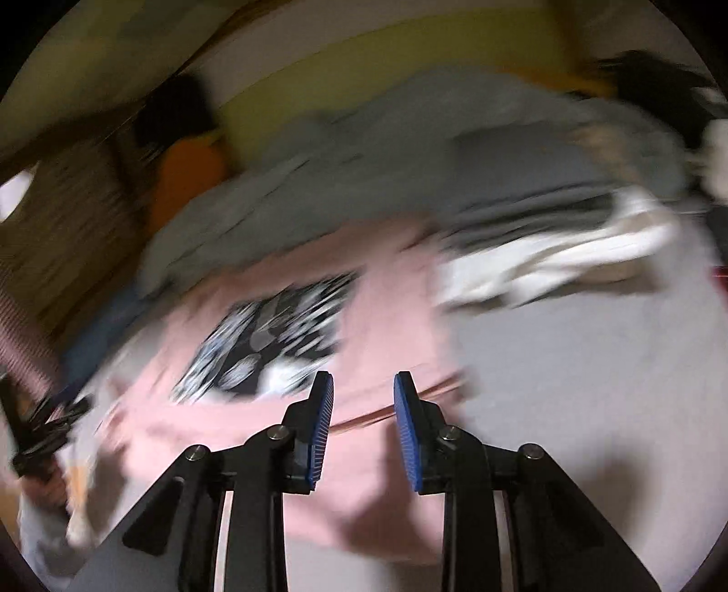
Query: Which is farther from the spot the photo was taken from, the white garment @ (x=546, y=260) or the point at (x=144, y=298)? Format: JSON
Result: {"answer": "point at (x=144, y=298)"}
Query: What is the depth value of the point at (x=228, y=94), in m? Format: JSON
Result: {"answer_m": 0.794}
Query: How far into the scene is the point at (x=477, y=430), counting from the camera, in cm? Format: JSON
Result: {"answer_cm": 13.9}
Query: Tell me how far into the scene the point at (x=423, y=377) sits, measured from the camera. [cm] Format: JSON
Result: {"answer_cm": 17.8}
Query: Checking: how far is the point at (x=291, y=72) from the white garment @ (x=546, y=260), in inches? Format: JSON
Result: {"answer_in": 42.9}
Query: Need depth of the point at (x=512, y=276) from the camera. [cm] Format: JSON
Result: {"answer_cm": 19.0}
